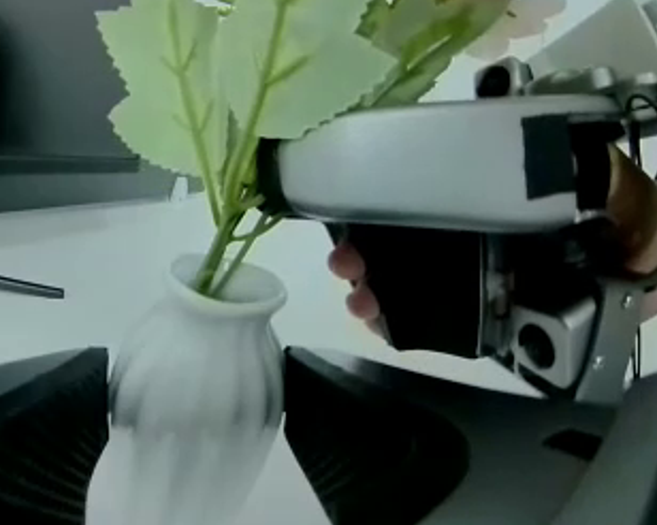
Q1. Can you estimate how far the spot at (385, 182) is from the spot at (171, 487)?
(a) 93 mm
(b) 51 mm
A1. a

Q2. Is the spot at (385, 182) located more distant from the camera compared to the spot at (37, 139)?
(a) No
(b) Yes
A2. a

Q3. Quick one: depth of the spot at (88, 457)?
(a) 225 mm
(b) 110 mm
(c) 54 mm
(d) 461 mm
A3. c

